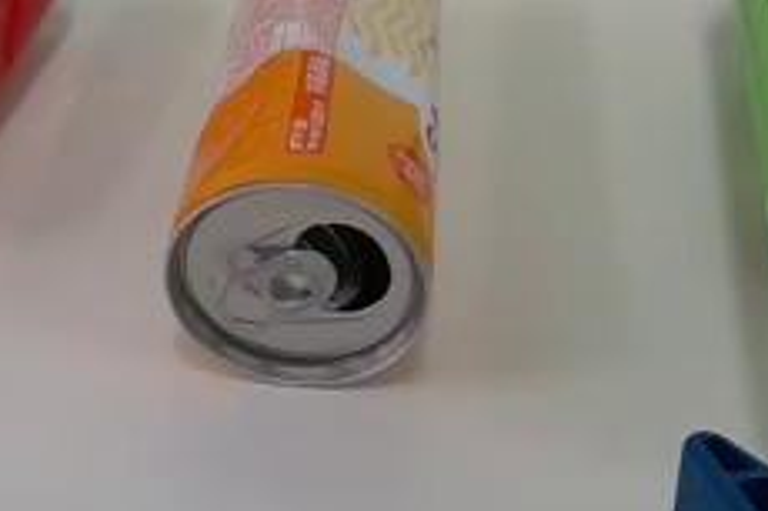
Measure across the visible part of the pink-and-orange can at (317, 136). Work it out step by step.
Actual size ~ 4.8 cm
Edges: (207, 118), (434, 156)
Apparent size = sqrt((434 - 207)**2 + (156 - 118)**2) = 230 px
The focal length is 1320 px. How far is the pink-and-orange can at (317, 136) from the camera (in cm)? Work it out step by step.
Distance = focal length * actual size / apparent size = 1320 * 4.8 / 230 = 27.5 cm
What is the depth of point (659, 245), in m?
0.299
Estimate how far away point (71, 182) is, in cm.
33.2
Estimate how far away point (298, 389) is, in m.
0.270
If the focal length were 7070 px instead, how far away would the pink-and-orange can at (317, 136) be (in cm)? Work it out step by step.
Distance = focal length * actual size / apparent size = 7070 * 4.8 / 230 = 147.5 cm
